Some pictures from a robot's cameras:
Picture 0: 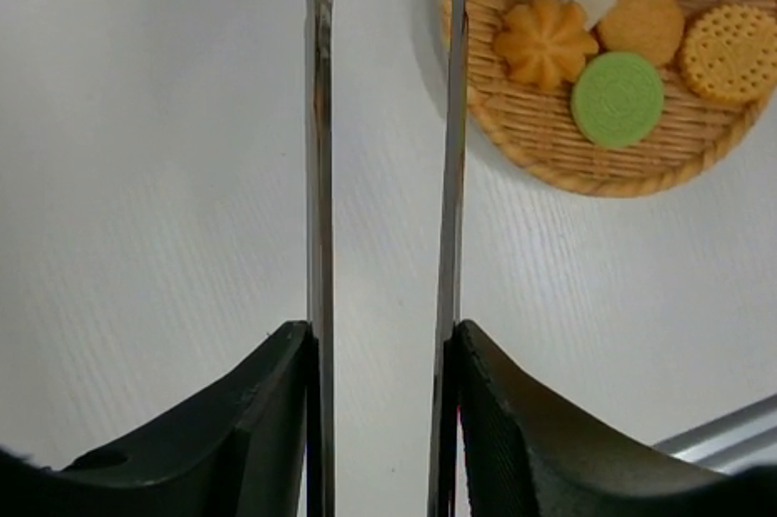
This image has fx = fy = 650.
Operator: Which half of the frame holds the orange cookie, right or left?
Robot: Right
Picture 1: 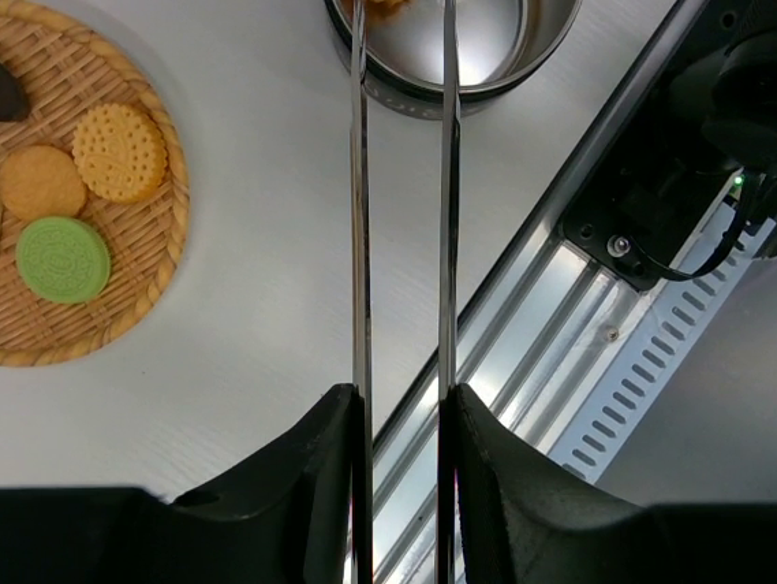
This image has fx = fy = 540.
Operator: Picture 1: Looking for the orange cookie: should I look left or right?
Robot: Left
